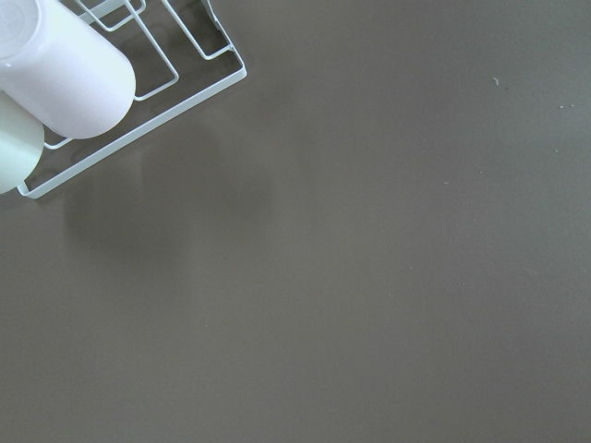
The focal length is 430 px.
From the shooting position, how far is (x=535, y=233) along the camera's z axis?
14.37 inches

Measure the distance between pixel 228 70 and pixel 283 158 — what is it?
0.098 meters

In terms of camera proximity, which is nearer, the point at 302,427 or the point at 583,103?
the point at 302,427

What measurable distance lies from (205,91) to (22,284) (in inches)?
9.26

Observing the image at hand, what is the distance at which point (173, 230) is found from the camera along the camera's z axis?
37.9 cm

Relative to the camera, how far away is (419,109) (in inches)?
15.21

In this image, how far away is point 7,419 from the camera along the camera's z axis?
0.360m

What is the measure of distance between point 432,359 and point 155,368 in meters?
0.231

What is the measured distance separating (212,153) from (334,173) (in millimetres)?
111

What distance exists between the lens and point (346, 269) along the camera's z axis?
36.7 centimetres

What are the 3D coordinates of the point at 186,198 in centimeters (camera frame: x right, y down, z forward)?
(-9.8, -2.2, 38.3)

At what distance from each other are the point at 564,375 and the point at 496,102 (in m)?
0.237

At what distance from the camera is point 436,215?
371 mm

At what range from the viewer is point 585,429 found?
0.339 m

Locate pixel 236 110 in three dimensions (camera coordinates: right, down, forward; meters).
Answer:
(-0.054, -0.104, 0.393)

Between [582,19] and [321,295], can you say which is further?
[582,19]

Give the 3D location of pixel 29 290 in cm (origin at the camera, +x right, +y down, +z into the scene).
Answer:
(-23.4, 5.8, 37.6)

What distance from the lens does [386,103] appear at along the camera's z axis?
0.388 metres

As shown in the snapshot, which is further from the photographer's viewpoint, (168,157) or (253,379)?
(168,157)

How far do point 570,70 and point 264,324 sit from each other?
355 millimetres

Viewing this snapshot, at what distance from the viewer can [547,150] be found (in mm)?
376
